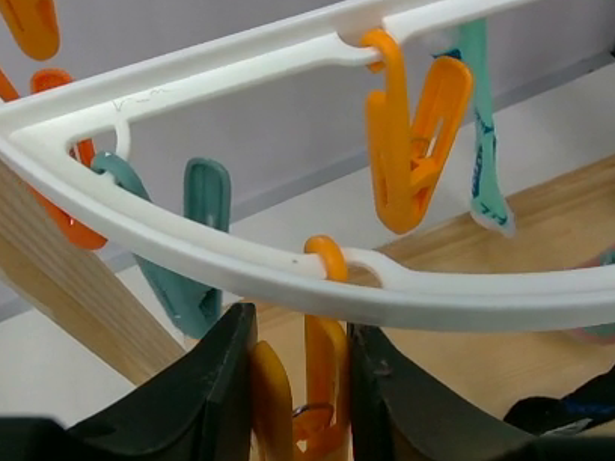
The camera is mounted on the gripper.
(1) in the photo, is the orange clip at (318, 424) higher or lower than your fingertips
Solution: Lower.
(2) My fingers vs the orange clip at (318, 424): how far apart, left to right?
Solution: Right: 0.005 meters.
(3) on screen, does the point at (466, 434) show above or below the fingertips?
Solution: Below.
